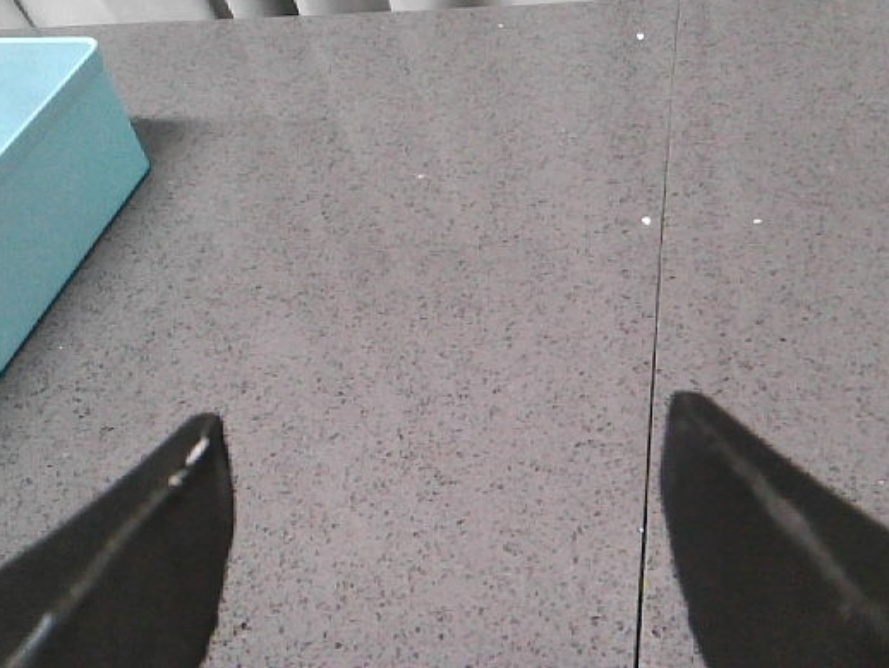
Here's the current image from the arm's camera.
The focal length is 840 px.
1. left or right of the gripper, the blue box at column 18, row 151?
left
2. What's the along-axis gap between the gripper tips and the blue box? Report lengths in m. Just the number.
0.364
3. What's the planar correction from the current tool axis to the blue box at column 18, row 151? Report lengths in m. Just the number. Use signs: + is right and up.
-0.241, -0.053
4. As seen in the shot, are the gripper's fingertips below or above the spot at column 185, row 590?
above
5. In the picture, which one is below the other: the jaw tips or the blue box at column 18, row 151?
the jaw tips
